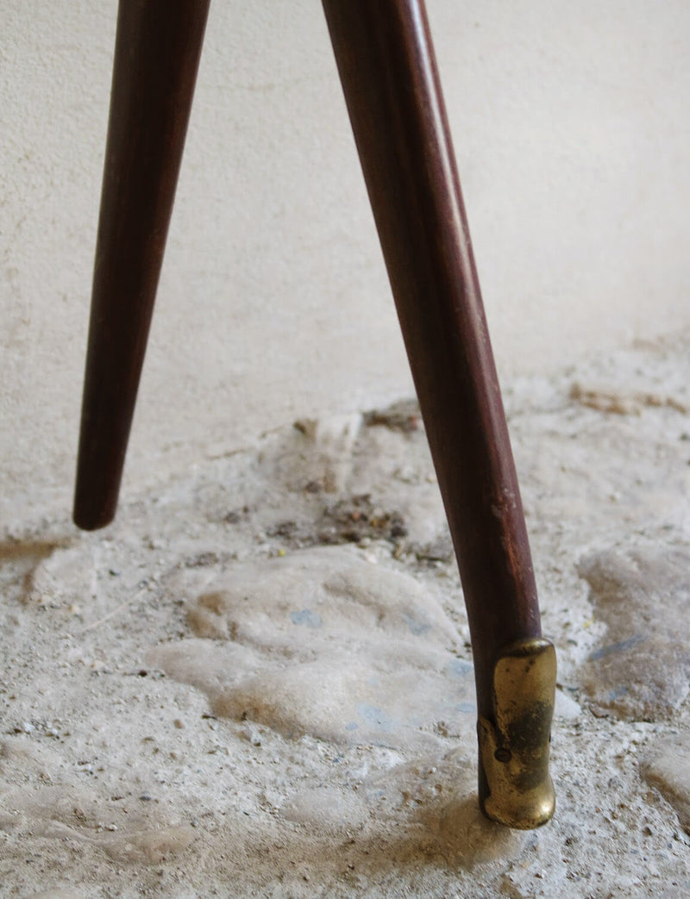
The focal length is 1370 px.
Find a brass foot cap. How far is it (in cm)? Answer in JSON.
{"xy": [520, 736], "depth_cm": 45.7}
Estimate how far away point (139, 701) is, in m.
0.555
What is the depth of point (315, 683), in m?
0.552
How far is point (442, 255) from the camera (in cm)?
44.2
